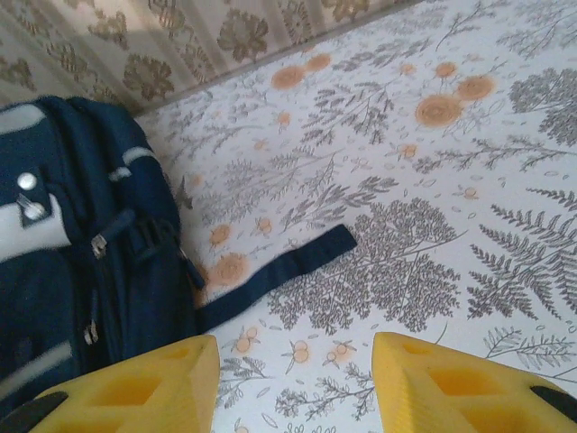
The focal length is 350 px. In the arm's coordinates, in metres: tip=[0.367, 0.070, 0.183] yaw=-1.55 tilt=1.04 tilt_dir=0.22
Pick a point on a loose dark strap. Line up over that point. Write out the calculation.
Loose dark strap: pixel (280, 271)
Where the gripper would land: (375, 403)
Offset right in the image: about -0.063 m
Offset up in the image: about 0.098 m
Image right, in the arm's axes = (cos(yaw), sin(yaw)) = (cos(-1.55), sin(-1.55)) = (0.021, -1.000)
Image up, in the arm's axes = (-sin(yaw), cos(yaw)) = (1.000, 0.021)
Move = offset right * image right + offset up * image up = -0.063 * (0.021, -1.000) + 0.098 * (1.000, 0.021) = (0.097, 0.065) m
New position = tip + move = (0.367, 0.070) + (0.097, 0.065) = (0.464, 0.135) m
Length of the move = sqrt(0.097^2 + 0.065^2) = 0.117 m
Lined up already (within 0.02 m)? 0.117 >= 0.02, so no
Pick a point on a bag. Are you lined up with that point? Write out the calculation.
Bag: pixel (82, 271)
Where the gripper would land: (375, 403)
Offset right in the image: about -0.188 m
Offset up in the image: about 0.085 m
Image right, in the arm's axes = (cos(yaw), sin(yaw)) = (cos(-1.55), sin(-1.55)) = (0.021, -1.000)
Image up, in the arm's axes = (-sin(yaw), cos(yaw)) = (1.000, 0.021)
Move = offset right * image right + offset up * image up = -0.188 * (0.021, -1.000) + 0.085 * (1.000, 0.021) = (0.081, 0.190) m
New position = tip + move = (0.367, 0.070) + (0.081, 0.190) = (0.448, 0.260) m
Length of the move = sqrt(0.081^2 + 0.190^2) = 0.207 m
Lined up (within 0.02 m)? 0.207 >= 0.02, so no
